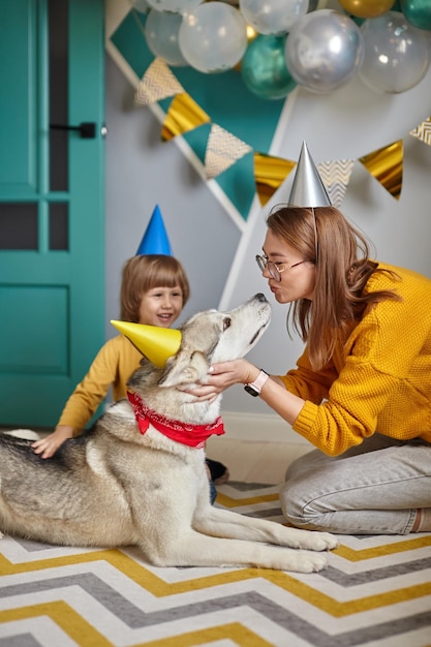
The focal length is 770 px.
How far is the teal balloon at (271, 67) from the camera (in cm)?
328.5
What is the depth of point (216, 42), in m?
3.21
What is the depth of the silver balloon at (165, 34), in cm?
342.6
